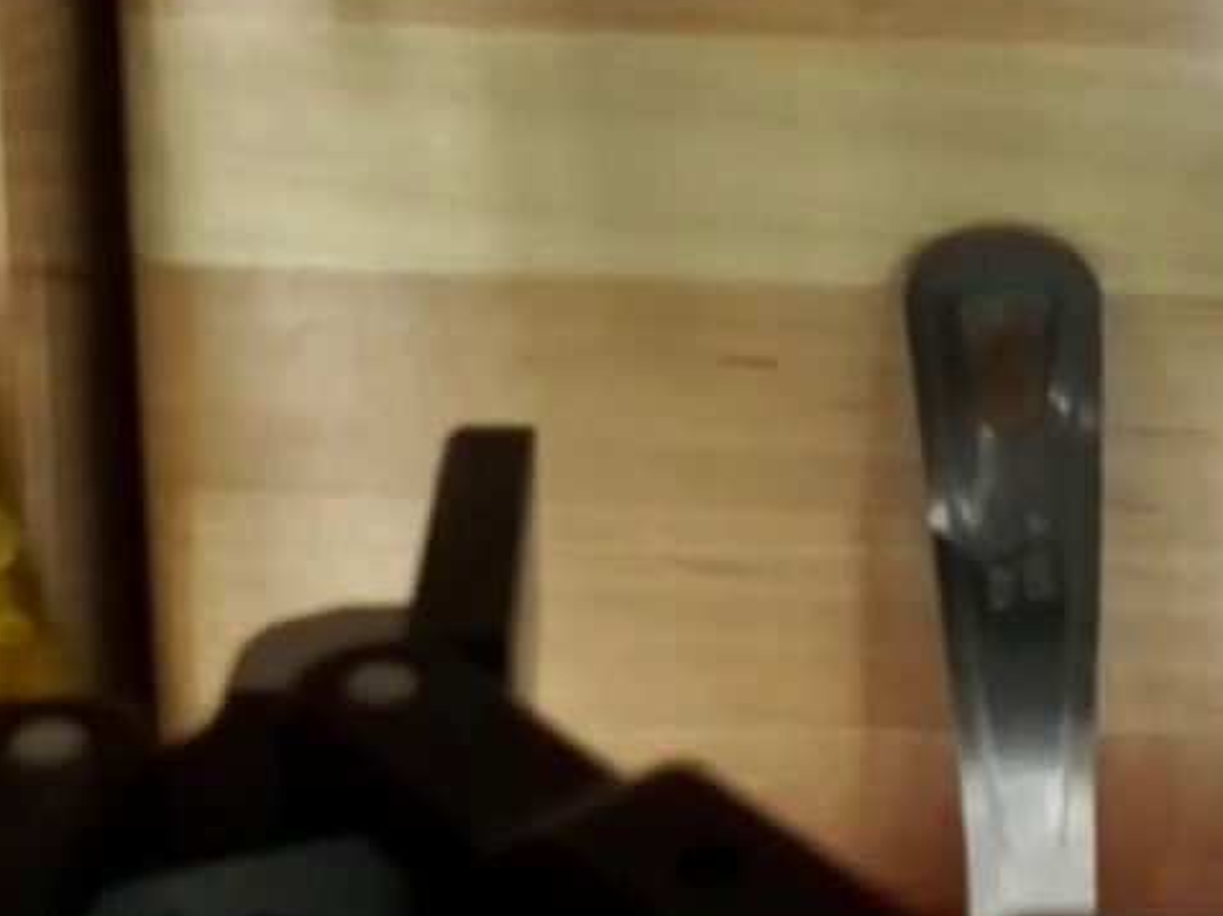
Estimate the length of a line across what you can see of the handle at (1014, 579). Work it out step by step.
True span ≈ 1.7 cm
Endpoints: (937, 579), (1098, 579)
Span in the image = 1098 - 937 = 161 px
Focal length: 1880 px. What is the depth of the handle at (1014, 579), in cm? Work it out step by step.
Depth = focal length · true span / span in the image = 1880 · 1.7 / 161 = 19.9 cm
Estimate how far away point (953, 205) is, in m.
0.196
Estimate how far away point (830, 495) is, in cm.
20.4
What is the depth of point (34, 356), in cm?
19.8
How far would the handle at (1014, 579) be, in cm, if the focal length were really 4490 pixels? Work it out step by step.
Depth = focal length · true span / span in the image = 4490 · 1.7 / 161 = 47.4 cm
